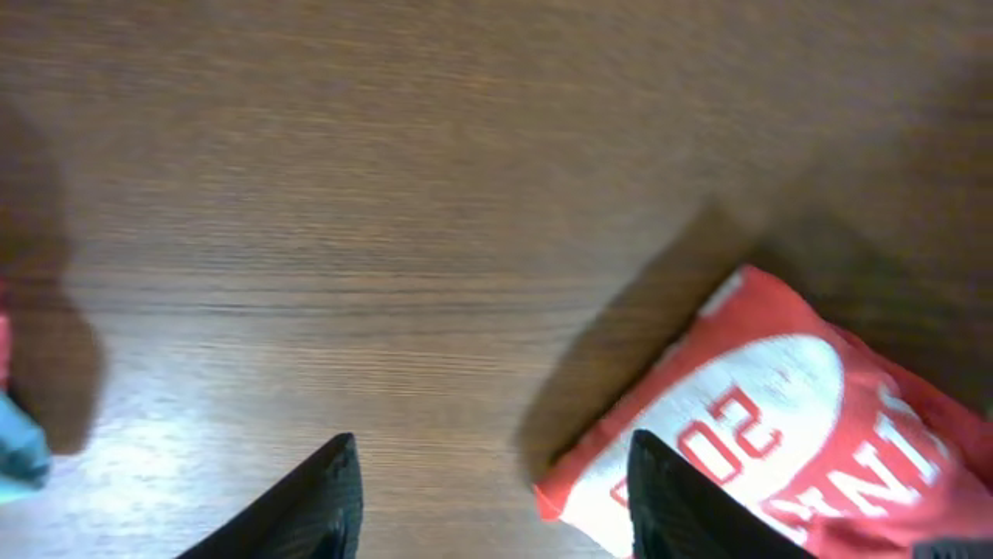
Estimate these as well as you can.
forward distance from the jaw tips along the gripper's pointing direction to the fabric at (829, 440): 0.081 meters
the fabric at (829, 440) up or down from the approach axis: down
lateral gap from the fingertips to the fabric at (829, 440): right: 0.133 meters
